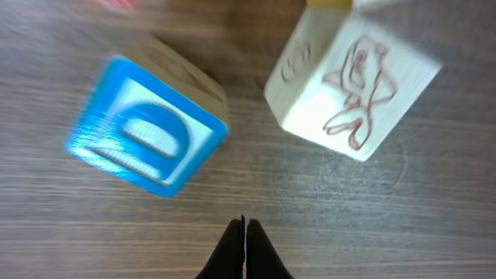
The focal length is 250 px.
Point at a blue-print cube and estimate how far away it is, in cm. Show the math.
Position in the image: (150, 131)
Endpoints: (95, 88), (215, 149)
Apparent span = √((215 - 95)² + (149 - 88)²) = 135 px
Real span ≈ 3.0 cm
Distance = focal length × real span / apparent span = 250 × 3.0 / 135 = 5.6 cm
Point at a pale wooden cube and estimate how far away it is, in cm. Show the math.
Position in the image: (350, 78)
Endpoints: (318, 143), (378, 27)
Apparent span = √((378 - 318)² + (143 - 27)²) = 131 px
Real span ≈ 3.0 cm
Distance = focal length × real span / apparent span = 250 × 3.0 / 131 = 5.7 cm
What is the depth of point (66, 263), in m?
0.125
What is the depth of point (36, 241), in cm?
11.5
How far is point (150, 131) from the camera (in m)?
0.061
